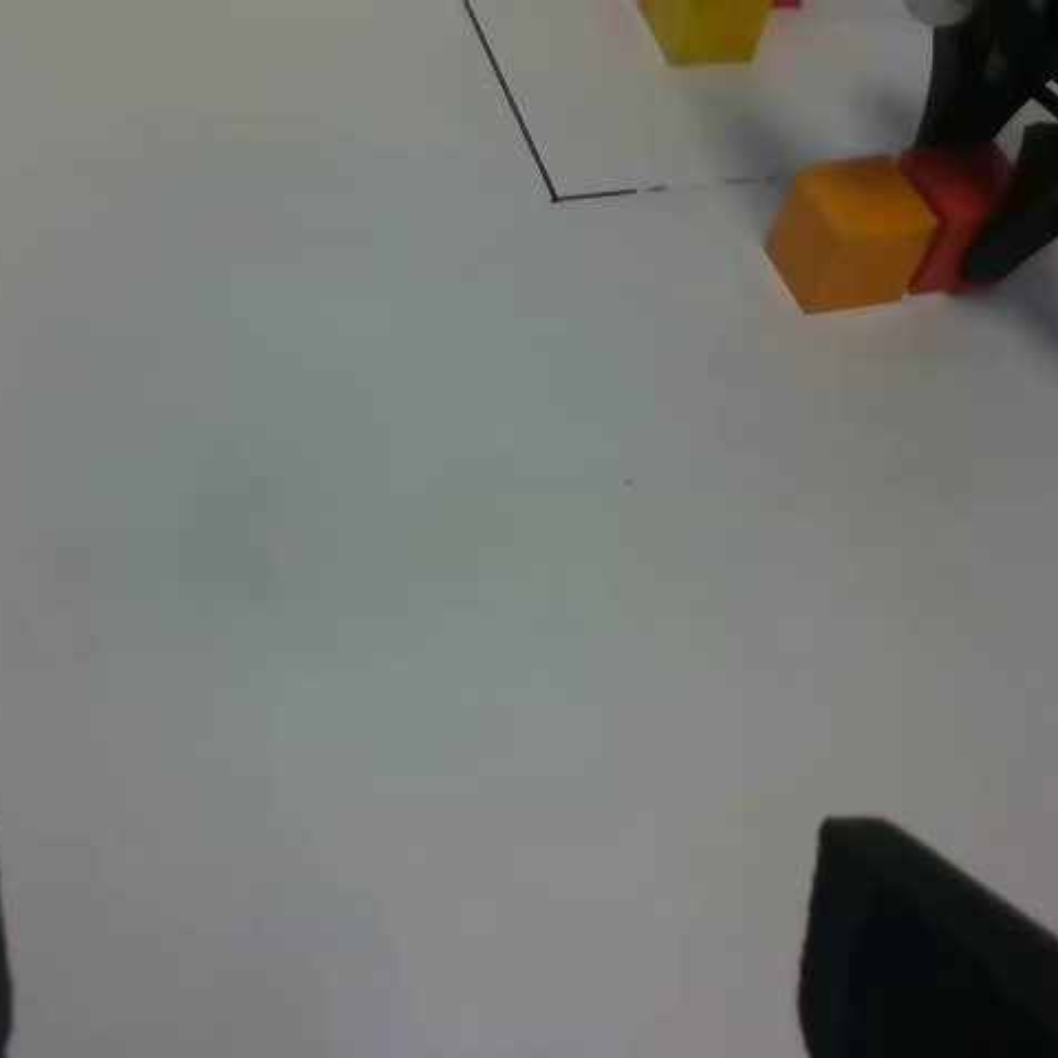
Q1. Is the orange block seen at (x=854, y=230) less wide than 3 cm? Yes or no?
A1. no

Q2. For the red block seen at (x=962, y=181), the stationary target, which direction must the yellow block seen at (x=697, y=31) be moved horizontally in the image?
A2. right

Q3. The yellow block seen at (x=697, y=31) doesn't move. Which direction in the frame, up or down, does the orange block seen at (x=854, y=230) have to travel to reach it?
A3. up

Q4. To place the orange block seen at (x=854, y=230) at the horizontal centre of the image, should we move it left or right?
A4. left

